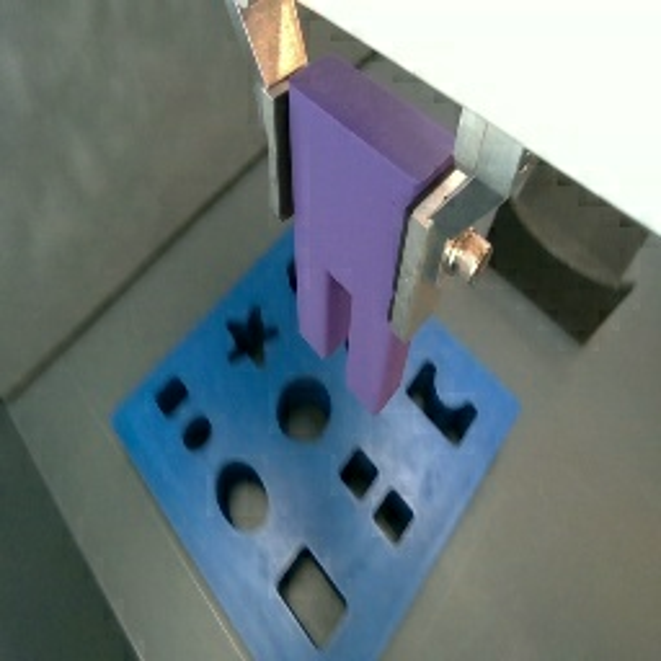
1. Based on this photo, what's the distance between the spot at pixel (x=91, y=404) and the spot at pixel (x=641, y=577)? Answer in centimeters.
The real-world distance between the spot at pixel (x=91, y=404) and the spot at pixel (x=641, y=577) is approximately 47.5 cm.
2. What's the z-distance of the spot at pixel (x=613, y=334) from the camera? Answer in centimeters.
The spot at pixel (x=613, y=334) is at a depth of 39.2 cm.
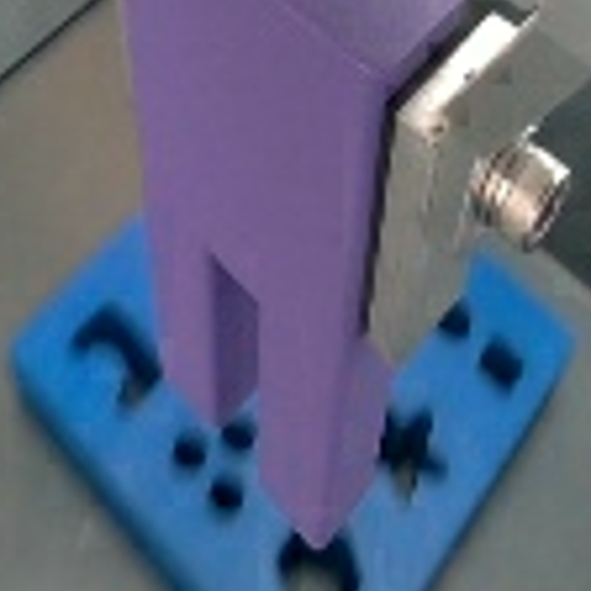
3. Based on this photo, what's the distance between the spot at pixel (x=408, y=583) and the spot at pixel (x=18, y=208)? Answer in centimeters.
The real-world distance between the spot at pixel (x=408, y=583) and the spot at pixel (x=18, y=208) is approximately 31.9 cm.
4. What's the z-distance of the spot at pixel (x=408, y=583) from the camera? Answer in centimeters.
The spot at pixel (x=408, y=583) is at a depth of 40.5 cm.
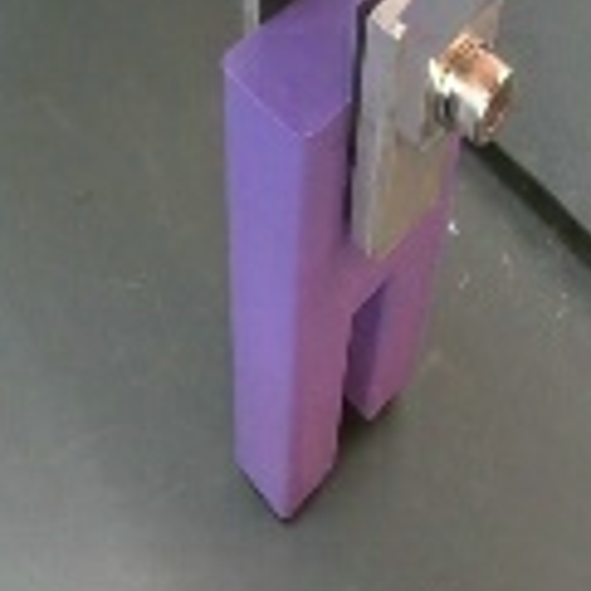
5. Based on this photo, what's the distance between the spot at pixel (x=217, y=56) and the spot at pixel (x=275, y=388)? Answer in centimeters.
The real-world distance between the spot at pixel (x=217, y=56) and the spot at pixel (x=275, y=388) is approximately 13.7 cm.
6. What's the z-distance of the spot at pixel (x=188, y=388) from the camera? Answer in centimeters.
The spot at pixel (x=188, y=388) is at a depth of 22.2 cm.
